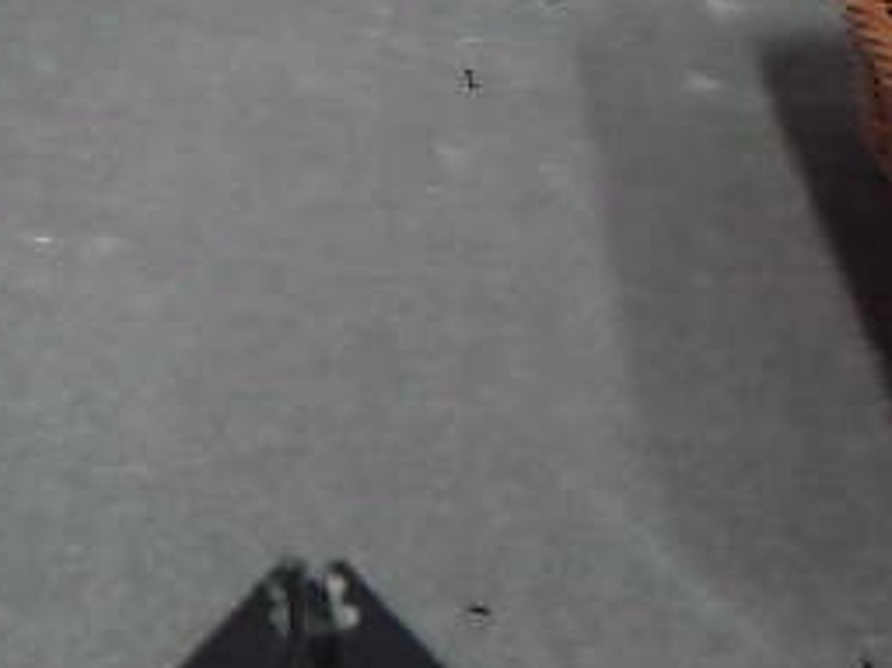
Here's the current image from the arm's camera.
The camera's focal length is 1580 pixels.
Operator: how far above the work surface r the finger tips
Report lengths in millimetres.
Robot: 115
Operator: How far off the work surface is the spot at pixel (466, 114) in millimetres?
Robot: 0
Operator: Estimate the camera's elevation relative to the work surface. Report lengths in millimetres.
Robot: 209
